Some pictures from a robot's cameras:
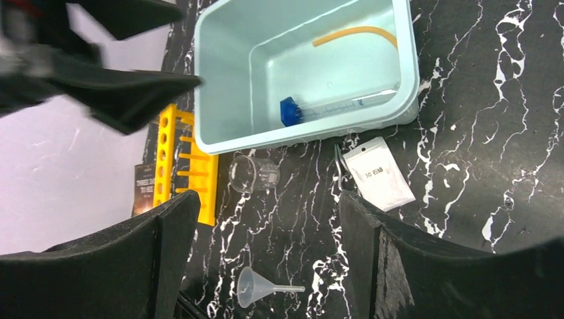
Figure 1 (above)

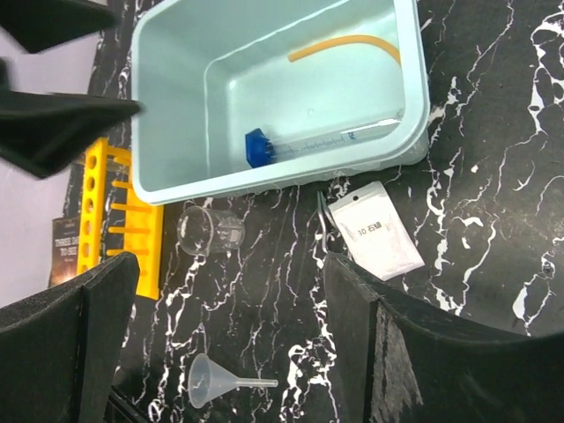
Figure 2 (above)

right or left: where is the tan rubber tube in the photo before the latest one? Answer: right
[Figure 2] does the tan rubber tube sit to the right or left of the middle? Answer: right
